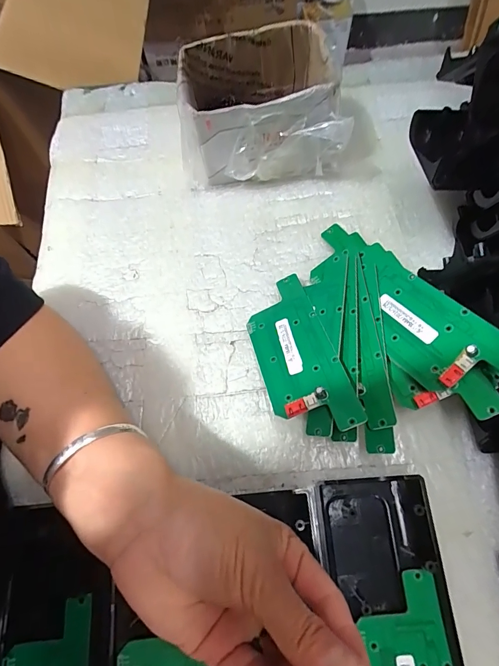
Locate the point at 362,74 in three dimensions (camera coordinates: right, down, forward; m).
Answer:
(0.125, -0.287, 0.411)

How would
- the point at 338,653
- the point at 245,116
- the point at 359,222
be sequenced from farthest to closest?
1. the point at 359,222
2. the point at 245,116
3. the point at 338,653

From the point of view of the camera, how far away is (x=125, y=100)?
40.9 cm

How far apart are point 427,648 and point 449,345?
7.01 inches

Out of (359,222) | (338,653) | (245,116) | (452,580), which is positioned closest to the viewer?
(338,653)

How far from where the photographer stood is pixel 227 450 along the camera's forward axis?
268 millimetres

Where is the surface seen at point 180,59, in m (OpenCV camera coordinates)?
(-0.059, -0.235, 0.319)

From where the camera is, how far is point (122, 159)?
1.220 feet

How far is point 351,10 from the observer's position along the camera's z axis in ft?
4.429

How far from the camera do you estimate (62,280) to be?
0.323 meters

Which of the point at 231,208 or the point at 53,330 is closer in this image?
the point at 53,330

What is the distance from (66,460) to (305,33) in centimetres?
38.9

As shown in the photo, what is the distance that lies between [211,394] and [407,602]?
0.592ft

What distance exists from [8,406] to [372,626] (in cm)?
25.0

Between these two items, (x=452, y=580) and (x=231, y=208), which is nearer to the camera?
(x=452, y=580)

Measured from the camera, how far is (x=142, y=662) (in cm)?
21.8

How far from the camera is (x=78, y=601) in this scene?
0.230 m

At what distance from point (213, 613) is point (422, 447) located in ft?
0.569

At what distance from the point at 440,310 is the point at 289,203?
0.172 metres

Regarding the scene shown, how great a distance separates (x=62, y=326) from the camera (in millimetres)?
261

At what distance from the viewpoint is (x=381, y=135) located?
373mm

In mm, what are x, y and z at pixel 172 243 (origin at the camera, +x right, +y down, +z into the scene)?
(-70, -81, 334)

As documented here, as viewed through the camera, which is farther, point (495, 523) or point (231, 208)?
point (231, 208)
